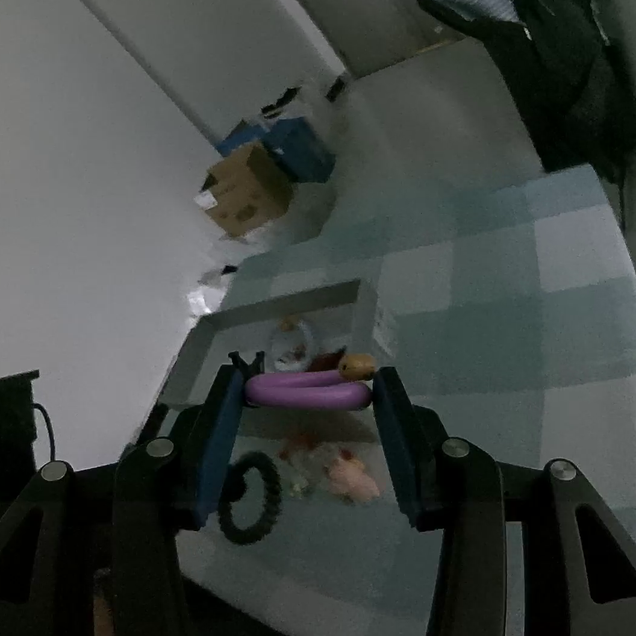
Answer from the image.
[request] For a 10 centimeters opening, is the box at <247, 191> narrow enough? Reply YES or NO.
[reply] NO
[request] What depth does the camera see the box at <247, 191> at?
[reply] 117.4 centimeters
